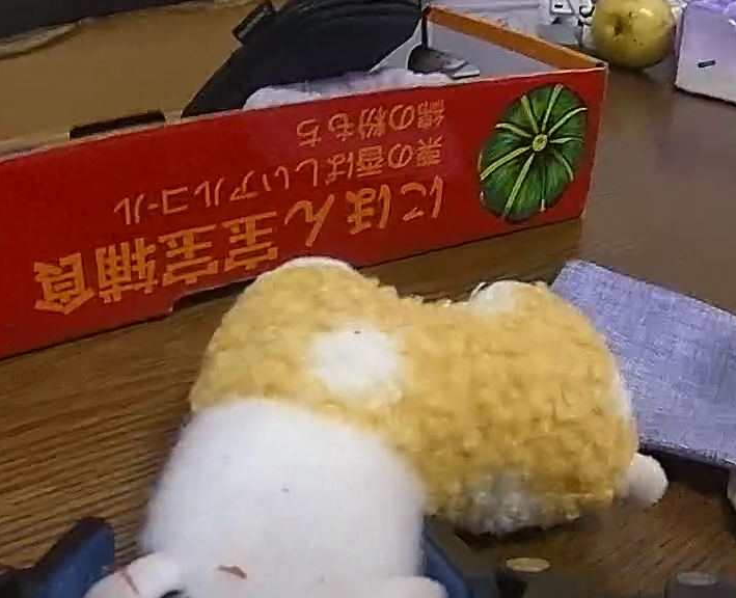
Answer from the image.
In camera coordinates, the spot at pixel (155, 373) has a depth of 24 centimetres.
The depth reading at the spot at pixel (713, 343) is 25 centimetres.
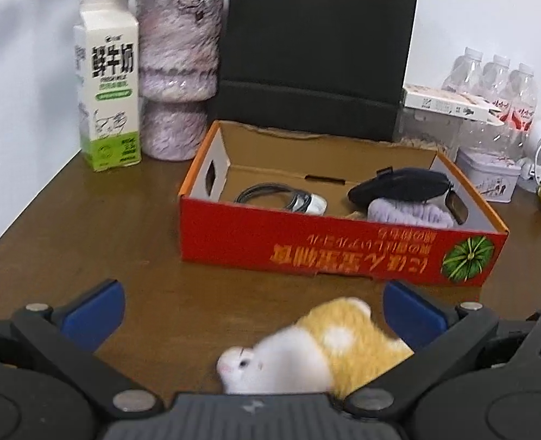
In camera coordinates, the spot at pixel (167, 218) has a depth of 45 centimetres.
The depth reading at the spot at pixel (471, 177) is 58 centimetres.
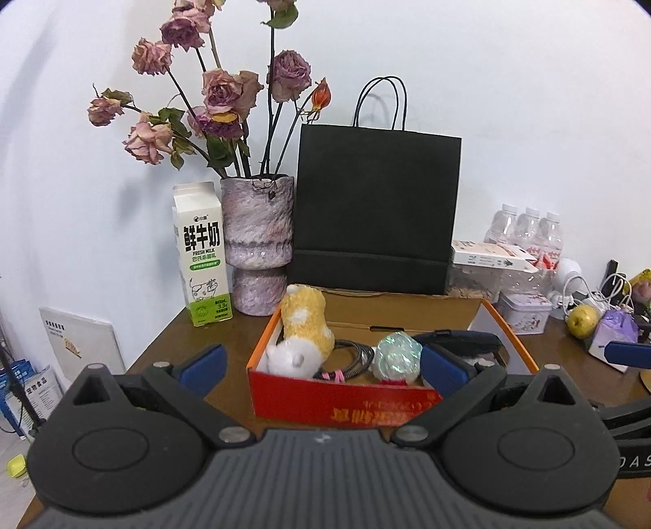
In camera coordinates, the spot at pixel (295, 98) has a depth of 36 centimetres.
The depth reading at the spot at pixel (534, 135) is 48 centimetres.
